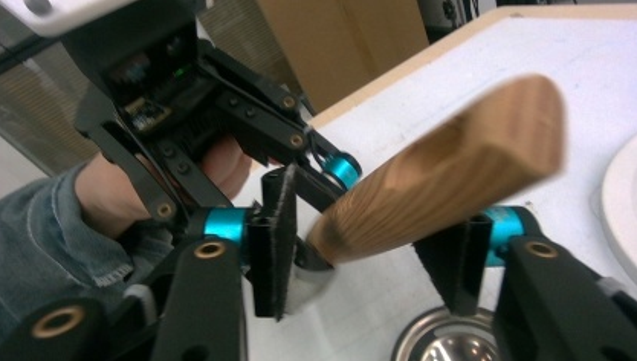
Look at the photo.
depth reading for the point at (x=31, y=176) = 88.9 inches
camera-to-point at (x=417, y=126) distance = 14.8 inches
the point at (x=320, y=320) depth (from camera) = 9.4 inches
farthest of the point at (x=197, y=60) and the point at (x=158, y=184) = The point at (x=197, y=60)
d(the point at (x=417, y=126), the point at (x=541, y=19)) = 9.8 inches
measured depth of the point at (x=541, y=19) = 17.2 inches
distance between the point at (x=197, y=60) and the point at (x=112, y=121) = 2.0 inches
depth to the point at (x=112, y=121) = 5.9 inches
